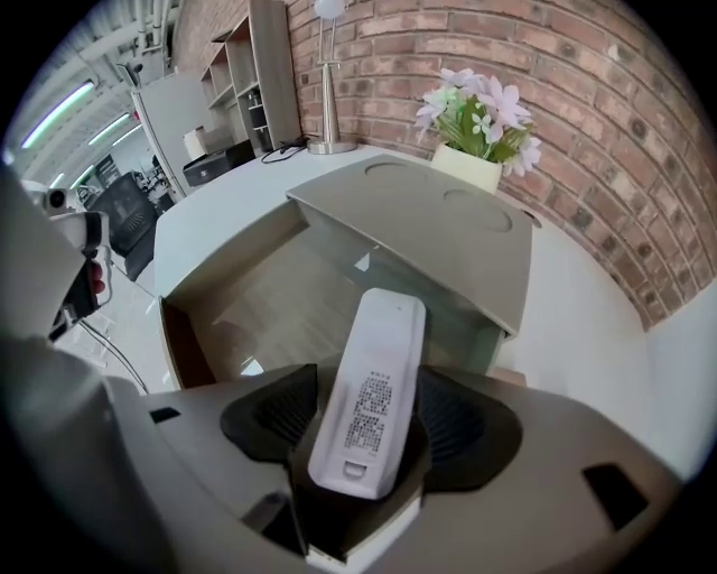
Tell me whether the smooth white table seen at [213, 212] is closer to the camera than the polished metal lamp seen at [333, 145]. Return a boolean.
true
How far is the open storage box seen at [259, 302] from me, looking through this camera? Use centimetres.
~14.2 cm
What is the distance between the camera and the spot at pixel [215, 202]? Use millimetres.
~266 mm
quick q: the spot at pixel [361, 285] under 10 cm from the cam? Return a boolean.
false
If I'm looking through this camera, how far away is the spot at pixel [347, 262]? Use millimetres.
~163 mm
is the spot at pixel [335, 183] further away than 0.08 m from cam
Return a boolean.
true
